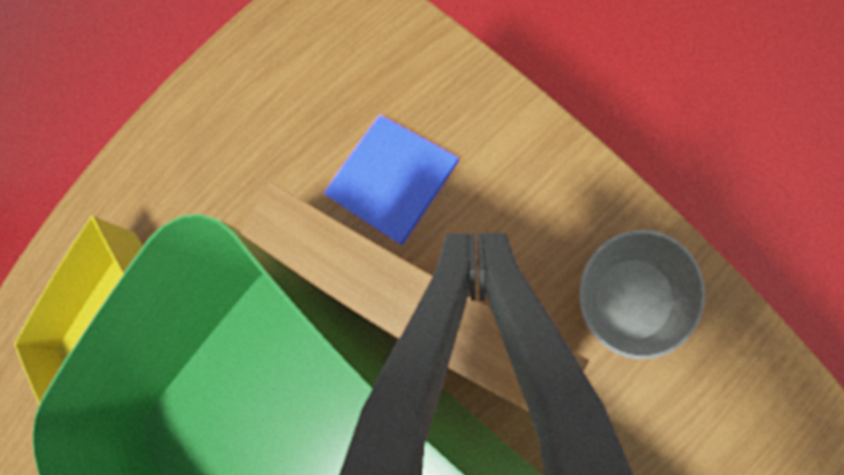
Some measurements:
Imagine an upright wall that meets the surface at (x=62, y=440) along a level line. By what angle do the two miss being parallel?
Around 0 degrees.

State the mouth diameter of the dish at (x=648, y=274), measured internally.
Around 0.081 m.

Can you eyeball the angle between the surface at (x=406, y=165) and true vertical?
Around 90 degrees.

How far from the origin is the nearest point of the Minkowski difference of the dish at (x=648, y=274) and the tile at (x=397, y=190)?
Around 0.128 m.

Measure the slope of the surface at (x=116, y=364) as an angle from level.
Around 90 degrees.

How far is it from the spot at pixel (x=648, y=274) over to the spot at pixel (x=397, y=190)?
Around 0.199 m.

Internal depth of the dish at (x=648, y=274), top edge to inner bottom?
Around 0.033 m.

